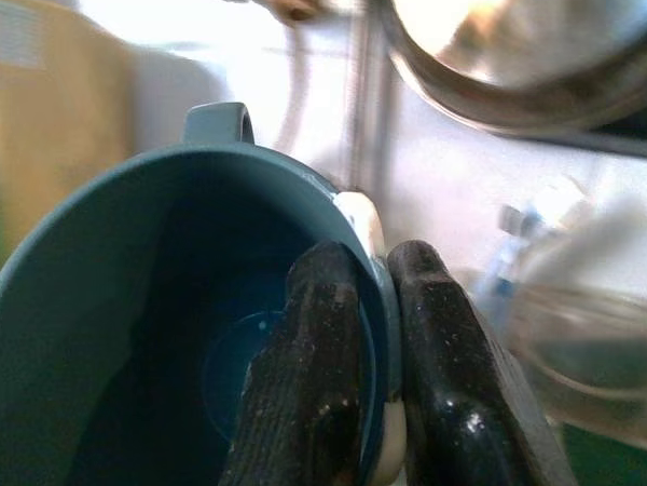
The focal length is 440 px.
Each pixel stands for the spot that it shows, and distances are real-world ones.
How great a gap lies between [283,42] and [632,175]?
354 mm

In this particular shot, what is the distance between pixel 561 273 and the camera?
1.339 ft

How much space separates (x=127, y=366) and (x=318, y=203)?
66 mm

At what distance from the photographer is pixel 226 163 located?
0.08 m

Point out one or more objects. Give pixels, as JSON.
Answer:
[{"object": "blue cup", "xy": [148, 332]}]

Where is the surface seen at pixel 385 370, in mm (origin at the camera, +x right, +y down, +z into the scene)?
(9, 19, 64)

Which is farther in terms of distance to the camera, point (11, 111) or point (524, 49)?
point (11, 111)

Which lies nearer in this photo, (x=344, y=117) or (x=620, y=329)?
(x=620, y=329)

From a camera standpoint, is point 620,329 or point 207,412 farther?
point 620,329

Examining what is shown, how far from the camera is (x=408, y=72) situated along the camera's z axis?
39.7cm

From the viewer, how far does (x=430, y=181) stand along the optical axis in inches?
16.92

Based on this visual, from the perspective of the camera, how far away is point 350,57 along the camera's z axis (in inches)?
16.78

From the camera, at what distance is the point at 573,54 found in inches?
11.70

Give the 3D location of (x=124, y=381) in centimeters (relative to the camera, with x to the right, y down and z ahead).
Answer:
(-4.8, 3.4, 10.6)

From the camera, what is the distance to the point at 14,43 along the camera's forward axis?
36.6 cm

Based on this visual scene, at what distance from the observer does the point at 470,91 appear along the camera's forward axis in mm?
344

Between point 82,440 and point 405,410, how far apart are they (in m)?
0.07

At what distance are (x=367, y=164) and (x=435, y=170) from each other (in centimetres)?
6.8
